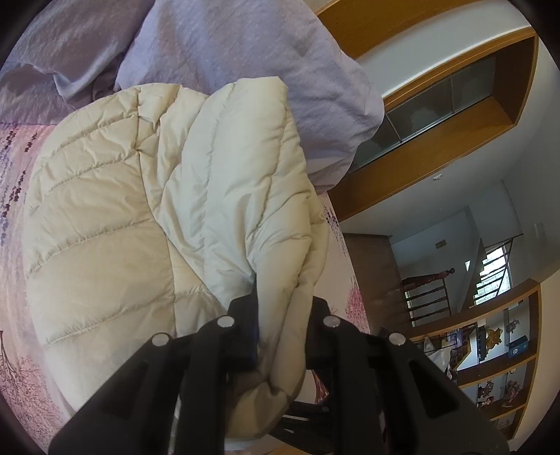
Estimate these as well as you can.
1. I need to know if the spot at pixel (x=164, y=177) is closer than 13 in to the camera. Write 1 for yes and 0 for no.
1
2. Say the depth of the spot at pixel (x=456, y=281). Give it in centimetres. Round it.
About 309 cm
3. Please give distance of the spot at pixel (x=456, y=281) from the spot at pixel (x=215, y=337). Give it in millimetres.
About 4760 mm
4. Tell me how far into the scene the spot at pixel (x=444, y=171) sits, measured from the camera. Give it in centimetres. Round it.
About 117 cm
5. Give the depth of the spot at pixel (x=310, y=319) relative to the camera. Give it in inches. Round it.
About 3 in
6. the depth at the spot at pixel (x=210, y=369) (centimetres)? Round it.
About 5 cm
